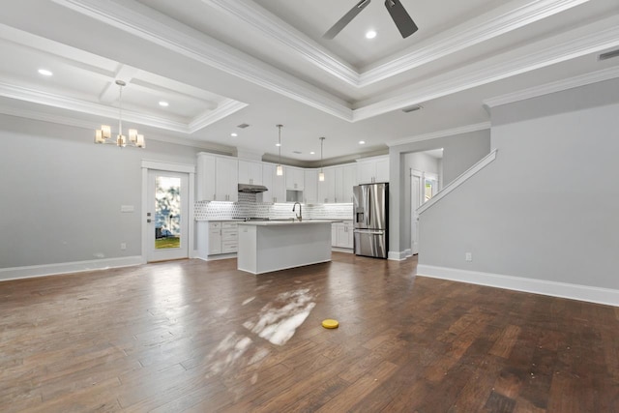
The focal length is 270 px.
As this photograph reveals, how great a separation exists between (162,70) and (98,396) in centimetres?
336

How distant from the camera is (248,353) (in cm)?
219

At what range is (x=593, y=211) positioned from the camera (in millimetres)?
3523

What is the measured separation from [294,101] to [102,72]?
2.85 m

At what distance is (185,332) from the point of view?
2592 mm

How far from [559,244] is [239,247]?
16.7ft

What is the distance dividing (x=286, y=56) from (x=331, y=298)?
3178mm

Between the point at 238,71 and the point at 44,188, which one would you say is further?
the point at 44,188

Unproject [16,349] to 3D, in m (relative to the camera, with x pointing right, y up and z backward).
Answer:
(-2.42, -1.18, -2.27)

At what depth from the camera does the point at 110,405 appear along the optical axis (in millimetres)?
1593

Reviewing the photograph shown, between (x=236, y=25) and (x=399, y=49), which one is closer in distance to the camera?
(x=236, y=25)

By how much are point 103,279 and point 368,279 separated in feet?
14.8

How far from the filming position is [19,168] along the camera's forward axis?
4.81 m

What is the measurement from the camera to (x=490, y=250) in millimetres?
4285

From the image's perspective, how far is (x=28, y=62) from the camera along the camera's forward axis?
3791mm

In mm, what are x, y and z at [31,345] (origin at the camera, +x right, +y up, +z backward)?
(-2371, -1188, -2336)

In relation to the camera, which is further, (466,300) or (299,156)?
(299,156)

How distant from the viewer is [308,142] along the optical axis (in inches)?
267

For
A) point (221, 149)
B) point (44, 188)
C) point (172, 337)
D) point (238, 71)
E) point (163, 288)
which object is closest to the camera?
point (172, 337)

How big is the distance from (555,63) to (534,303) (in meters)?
2.91

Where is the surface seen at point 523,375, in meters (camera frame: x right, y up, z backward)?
(1.49, -1.18, -1.91)

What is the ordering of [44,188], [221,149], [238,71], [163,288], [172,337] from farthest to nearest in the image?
[221,149] → [44,188] → [163,288] → [238,71] → [172,337]

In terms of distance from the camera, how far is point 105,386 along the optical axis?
1781 millimetres
